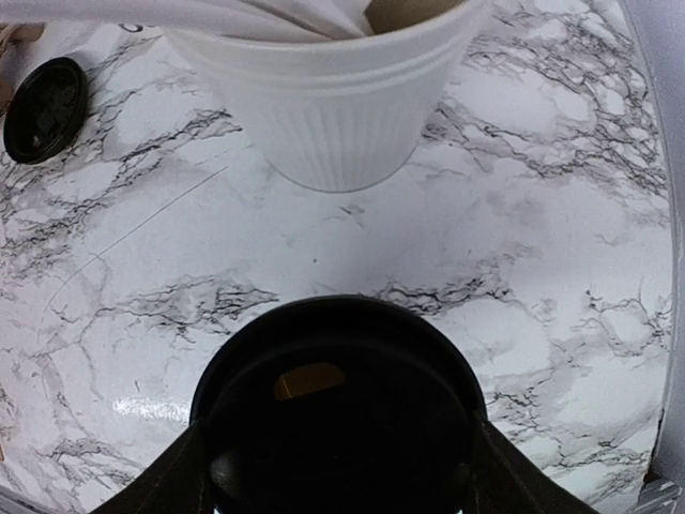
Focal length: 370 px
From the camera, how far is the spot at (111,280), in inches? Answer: 8.7 in
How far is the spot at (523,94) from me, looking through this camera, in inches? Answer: 8.3 in
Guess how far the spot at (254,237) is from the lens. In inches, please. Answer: 8.6 in
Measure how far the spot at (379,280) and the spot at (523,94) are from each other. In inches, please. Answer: 6.3 in
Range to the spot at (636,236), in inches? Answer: 8.1 in
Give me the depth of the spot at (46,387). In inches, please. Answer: 8.8 in
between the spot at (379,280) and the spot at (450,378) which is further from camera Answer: The spot at (379,280)
